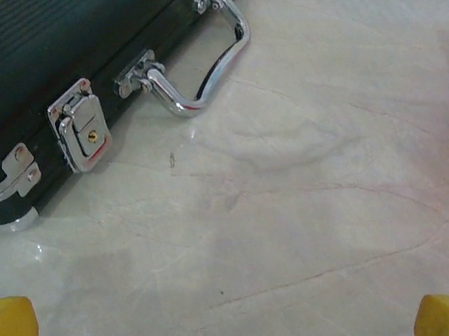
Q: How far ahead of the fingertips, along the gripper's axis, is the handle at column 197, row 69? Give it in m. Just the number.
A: 0.190
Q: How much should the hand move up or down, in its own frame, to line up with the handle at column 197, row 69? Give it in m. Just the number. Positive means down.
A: -0.025
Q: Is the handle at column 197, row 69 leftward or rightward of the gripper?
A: left
